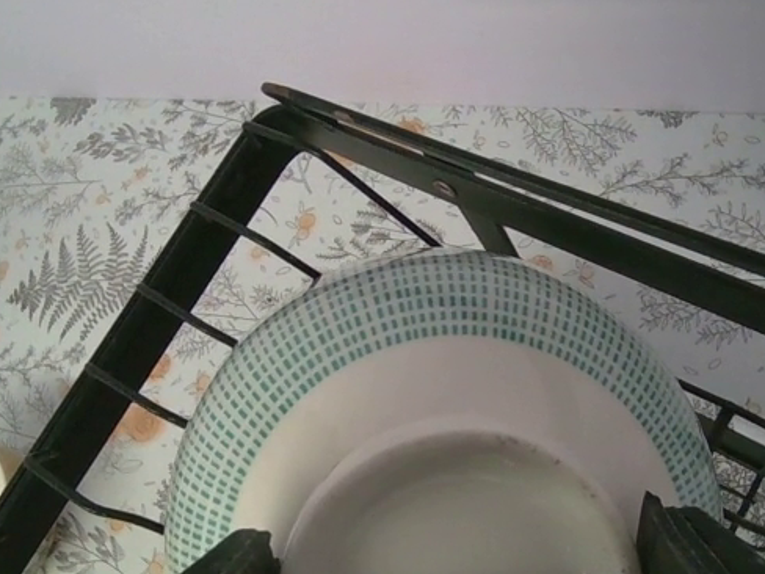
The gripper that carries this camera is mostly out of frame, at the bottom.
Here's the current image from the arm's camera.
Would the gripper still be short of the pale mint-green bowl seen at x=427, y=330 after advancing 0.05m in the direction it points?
no
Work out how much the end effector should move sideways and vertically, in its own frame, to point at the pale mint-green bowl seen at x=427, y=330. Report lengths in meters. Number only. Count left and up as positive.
[0.005, 0.025]
